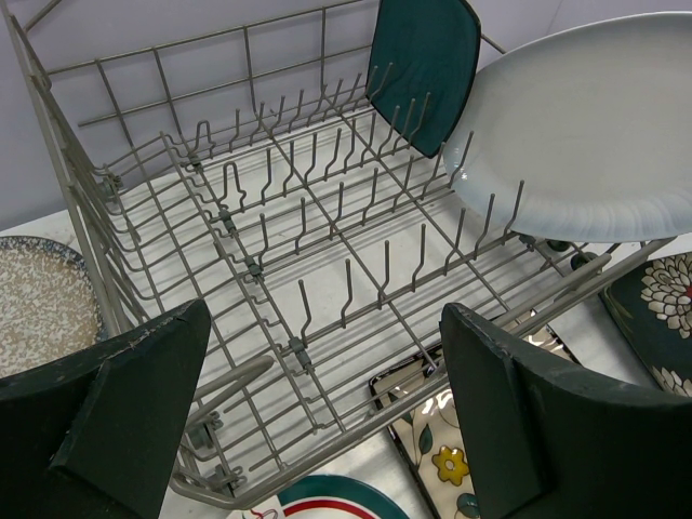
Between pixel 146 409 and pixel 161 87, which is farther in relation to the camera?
pixel 161 87

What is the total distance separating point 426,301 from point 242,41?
0.384 m

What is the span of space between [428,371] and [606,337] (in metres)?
0.219

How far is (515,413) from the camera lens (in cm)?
8.6

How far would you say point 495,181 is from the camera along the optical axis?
1.581ft

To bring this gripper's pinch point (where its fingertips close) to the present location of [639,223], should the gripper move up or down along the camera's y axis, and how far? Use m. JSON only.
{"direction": "up", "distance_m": 0.053}

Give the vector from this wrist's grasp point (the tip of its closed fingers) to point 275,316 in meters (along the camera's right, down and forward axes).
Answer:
(-0.064, 0.041, 0.320)

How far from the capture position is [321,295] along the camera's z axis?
0.486 metres

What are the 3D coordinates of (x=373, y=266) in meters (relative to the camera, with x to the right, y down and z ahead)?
(0.043, 0.003, 0.511)

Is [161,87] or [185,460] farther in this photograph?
[161,87]

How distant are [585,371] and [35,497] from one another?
10.3cm

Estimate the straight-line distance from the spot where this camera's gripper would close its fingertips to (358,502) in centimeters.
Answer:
28.7

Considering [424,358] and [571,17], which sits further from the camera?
[571,17]

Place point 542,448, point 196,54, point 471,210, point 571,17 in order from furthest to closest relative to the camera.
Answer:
point 571,17 > point 471,210 > point 196,54 > point 542,448

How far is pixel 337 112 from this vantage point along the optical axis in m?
0.633

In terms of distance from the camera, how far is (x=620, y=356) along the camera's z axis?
0.465 m

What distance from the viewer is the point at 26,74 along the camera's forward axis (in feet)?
1.080

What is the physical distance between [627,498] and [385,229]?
1.607 ft

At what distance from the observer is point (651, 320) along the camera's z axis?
47.5 centimetres

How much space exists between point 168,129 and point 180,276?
0.658 ft

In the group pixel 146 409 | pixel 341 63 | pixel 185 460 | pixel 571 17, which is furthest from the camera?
pixel 571 17

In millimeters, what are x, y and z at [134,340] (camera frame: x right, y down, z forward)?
(-50, 19, 104)

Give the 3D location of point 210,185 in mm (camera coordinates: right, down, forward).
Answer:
(-169, -103, 561)

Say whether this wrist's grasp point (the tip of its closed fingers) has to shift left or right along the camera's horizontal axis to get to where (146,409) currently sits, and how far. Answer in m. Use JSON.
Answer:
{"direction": "left", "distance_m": 0.042}

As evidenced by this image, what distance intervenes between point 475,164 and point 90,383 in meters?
0.488

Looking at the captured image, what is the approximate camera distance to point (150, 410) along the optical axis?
0.106m

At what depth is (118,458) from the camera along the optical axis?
9.1 cm
